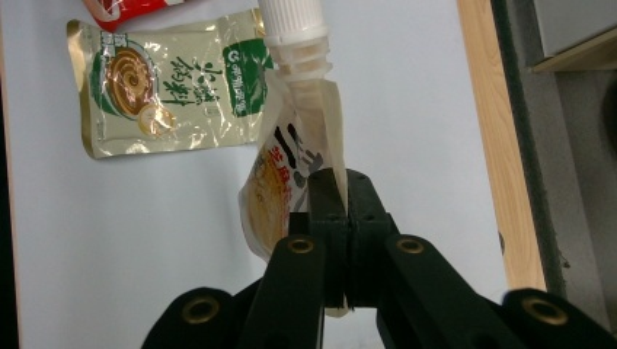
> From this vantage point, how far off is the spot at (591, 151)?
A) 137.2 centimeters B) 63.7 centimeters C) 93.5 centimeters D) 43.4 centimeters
A
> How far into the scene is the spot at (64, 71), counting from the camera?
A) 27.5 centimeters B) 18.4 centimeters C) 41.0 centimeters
A
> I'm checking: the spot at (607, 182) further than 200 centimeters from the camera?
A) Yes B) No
B
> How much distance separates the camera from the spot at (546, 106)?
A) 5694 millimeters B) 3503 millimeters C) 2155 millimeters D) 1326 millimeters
D
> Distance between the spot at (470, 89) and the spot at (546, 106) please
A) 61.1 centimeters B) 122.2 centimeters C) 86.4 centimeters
B
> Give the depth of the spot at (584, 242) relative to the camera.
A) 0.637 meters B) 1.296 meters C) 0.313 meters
B
